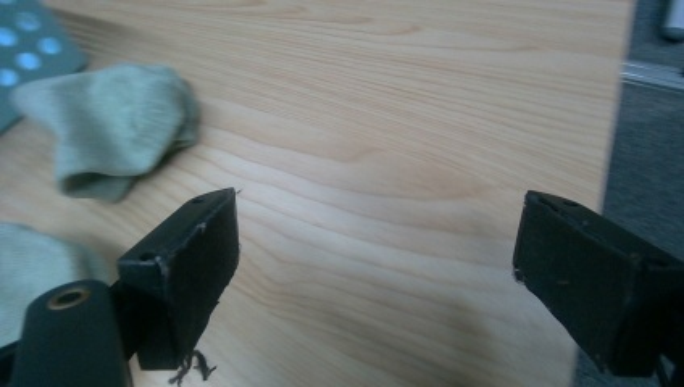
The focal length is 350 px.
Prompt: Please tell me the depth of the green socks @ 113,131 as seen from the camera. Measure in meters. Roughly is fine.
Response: The depth is 0.17 meters.

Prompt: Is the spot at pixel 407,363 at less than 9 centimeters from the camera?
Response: nope

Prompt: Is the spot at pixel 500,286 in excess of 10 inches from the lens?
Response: nope

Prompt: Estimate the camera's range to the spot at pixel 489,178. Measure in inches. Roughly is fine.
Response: Estimated at 6 inches.

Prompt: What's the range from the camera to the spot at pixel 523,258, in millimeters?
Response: 92 millimeters.

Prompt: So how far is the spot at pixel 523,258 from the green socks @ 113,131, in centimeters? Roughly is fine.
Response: approx 18 centimeters

